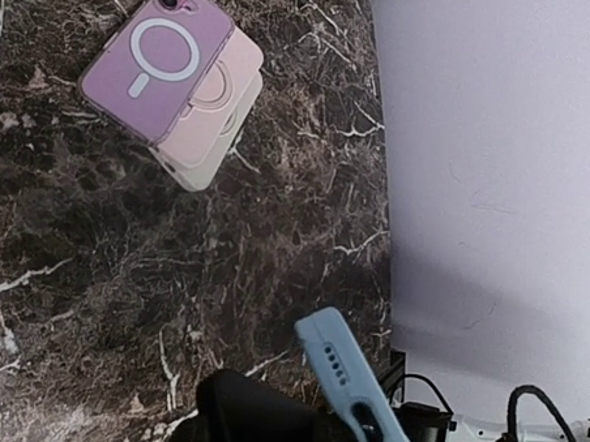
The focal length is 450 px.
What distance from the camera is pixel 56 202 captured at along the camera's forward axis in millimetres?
258

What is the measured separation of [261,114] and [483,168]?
449mm

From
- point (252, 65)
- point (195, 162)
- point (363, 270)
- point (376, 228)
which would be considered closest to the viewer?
point (195, 162)

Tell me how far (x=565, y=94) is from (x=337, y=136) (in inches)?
16.16

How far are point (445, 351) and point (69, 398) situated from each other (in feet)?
2.160

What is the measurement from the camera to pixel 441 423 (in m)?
0.518

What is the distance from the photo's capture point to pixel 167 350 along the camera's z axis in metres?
0.334

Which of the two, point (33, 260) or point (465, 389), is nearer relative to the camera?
point (33, 260)

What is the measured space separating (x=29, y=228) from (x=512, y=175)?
697mm

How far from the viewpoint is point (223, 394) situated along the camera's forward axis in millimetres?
94

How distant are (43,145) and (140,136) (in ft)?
0.215

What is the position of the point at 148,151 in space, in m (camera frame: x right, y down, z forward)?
(-0.110, -0.052, 0.322)

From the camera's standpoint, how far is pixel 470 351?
0.728 metres

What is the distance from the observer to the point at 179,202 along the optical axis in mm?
351

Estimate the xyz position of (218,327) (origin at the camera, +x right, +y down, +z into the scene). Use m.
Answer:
(-0.066, 0.095, 0.386)

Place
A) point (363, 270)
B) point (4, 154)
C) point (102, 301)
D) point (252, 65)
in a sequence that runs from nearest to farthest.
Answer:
point (4, 154), point (102, 301), point (252, 65), point (363, 270)

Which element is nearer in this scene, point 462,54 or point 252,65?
point 252,65

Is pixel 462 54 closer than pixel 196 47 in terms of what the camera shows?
No

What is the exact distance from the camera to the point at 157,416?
0.321 meters

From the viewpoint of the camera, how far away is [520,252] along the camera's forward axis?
2.244 feet

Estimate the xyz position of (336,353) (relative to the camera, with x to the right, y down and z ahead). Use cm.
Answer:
(1.0, 3.0, 9.8)

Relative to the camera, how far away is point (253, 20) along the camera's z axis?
17.28 inches

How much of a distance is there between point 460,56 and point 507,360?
0.535 meters
